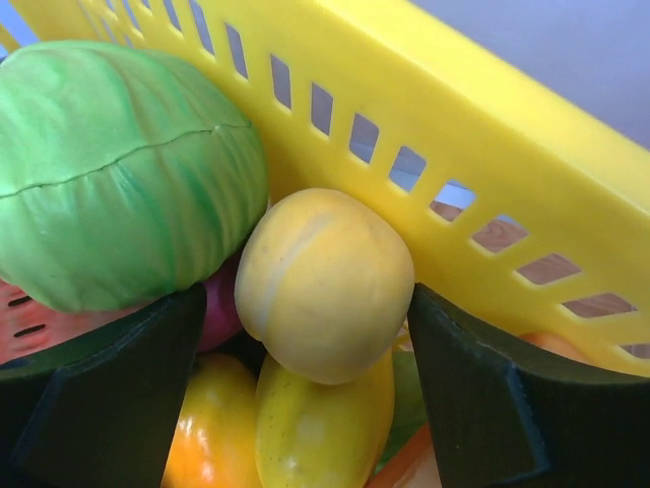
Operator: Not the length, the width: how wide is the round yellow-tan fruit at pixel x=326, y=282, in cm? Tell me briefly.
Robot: Around 5.8cm across.
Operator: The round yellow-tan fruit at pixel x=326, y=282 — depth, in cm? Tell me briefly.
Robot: About 11.5cm.
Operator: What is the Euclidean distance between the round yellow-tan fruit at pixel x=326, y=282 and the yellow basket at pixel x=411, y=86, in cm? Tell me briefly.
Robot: 5.7cm
